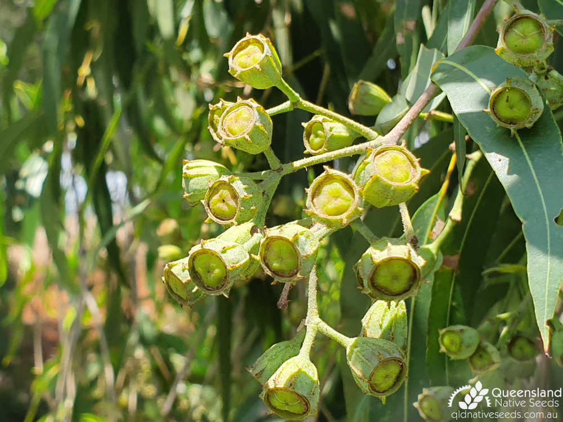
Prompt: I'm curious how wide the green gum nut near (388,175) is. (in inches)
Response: 0.4 inches

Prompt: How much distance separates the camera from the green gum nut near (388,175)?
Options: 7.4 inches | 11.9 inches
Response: 7.4 inches

